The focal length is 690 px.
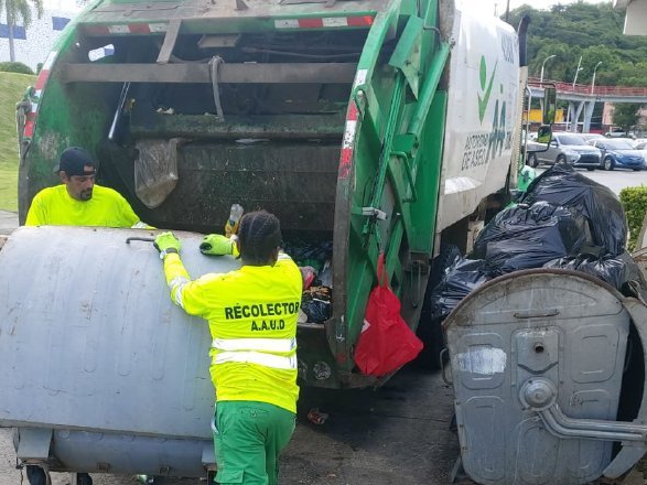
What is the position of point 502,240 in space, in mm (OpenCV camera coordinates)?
(945, -9, 3659)

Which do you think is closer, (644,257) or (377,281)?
(377,281)

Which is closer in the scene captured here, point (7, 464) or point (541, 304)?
point (541, 304)

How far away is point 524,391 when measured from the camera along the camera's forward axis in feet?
9.51

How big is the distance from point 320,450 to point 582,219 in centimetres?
192

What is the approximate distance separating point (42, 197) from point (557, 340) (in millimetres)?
2522

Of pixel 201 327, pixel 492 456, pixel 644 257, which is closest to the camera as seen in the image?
pixel 201 327

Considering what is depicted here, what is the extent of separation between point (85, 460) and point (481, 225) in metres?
4.22

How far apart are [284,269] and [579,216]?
6.78 feet

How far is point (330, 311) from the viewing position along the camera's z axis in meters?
3.43

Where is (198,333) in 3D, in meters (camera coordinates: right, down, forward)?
(-0.46, 0.34, 2.55)

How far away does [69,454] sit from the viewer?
8.70 feet

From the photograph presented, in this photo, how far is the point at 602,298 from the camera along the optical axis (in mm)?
2800

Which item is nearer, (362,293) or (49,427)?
(49,427)

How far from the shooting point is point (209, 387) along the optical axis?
2.54 m

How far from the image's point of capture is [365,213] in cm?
321

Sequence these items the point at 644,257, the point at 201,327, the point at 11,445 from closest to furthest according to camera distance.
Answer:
1. the point at 201,327
2. the point at 11,445
3. the point at 644,257

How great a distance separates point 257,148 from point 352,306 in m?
1.24

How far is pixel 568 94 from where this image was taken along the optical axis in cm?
6020

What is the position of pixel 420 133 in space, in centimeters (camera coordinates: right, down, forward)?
(53, -60, 381)

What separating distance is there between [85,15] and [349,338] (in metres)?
2.36

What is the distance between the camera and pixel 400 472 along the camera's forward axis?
138 inches

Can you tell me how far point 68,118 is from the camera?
3.86 metres
